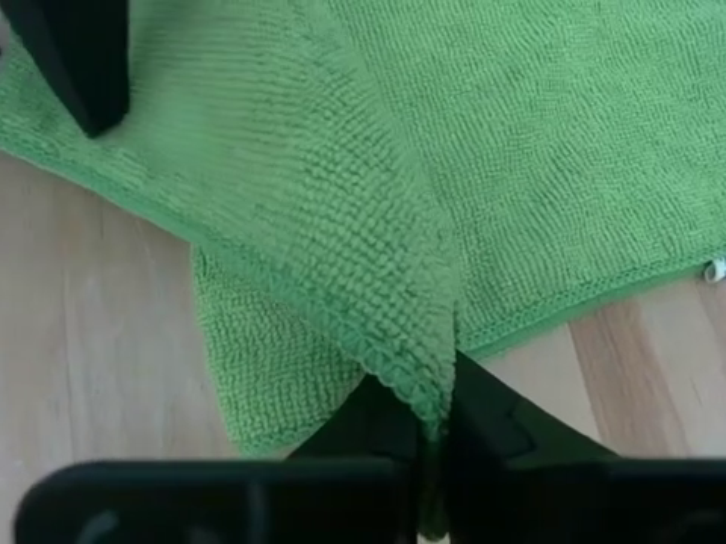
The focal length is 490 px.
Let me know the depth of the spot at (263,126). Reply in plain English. Looks like 4.2 inches.
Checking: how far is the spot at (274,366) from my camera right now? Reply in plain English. That's 4.7 inches.
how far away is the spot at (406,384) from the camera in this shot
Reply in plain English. Estimated at 3.1 inches.
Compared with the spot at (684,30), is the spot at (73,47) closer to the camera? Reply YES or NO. YES.
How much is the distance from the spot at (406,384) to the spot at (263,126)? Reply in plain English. The distance is about 2.5 inches.
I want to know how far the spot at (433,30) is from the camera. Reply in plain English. Around 6.4 inches.
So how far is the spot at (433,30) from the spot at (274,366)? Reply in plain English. The distance is about 4.7 inches.
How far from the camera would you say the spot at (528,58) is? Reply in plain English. 6.2 inches.
